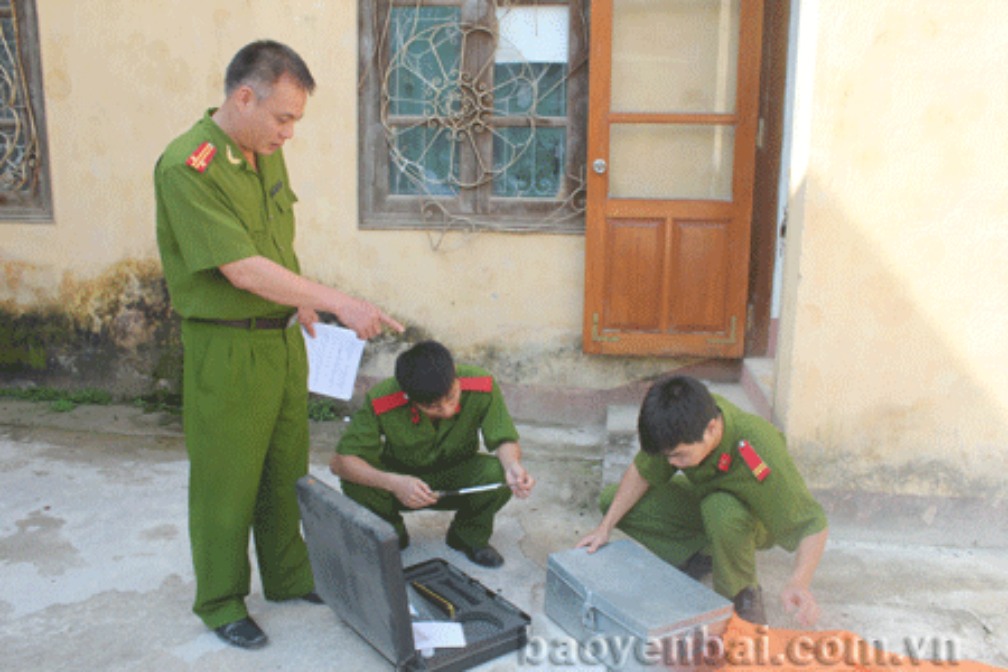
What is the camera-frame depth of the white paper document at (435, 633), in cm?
217.6
